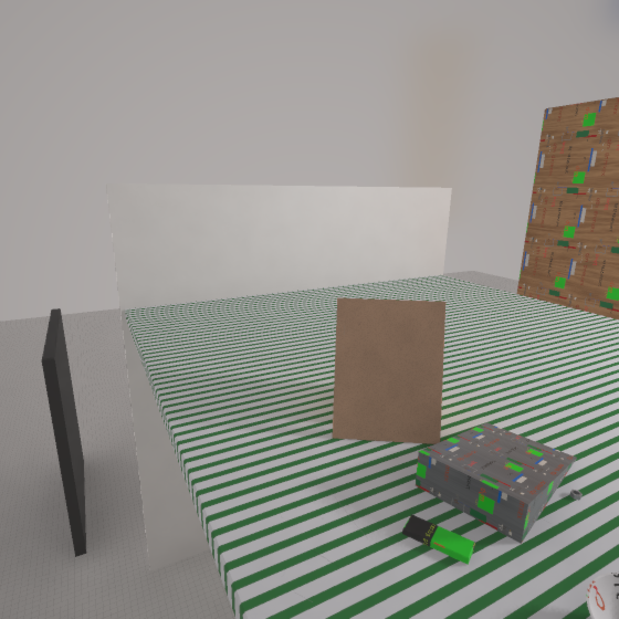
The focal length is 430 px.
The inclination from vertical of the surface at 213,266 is 0 deg.
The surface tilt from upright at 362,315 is 15 deg.
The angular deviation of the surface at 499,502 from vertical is 0 deg.
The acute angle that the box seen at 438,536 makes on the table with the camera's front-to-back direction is 56 deg.
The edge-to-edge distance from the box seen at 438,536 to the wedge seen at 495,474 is 0.036 metres.
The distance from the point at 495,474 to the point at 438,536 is 0.091 metres.
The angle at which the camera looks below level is 16 deg.
